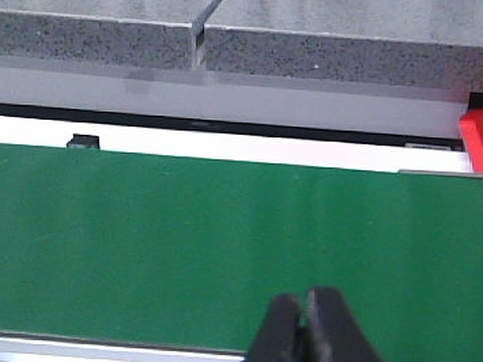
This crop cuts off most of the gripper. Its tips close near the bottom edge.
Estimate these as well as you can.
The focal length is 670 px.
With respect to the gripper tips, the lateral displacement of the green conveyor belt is 119 mm to the left.
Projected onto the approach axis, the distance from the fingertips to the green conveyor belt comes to 178 mm.
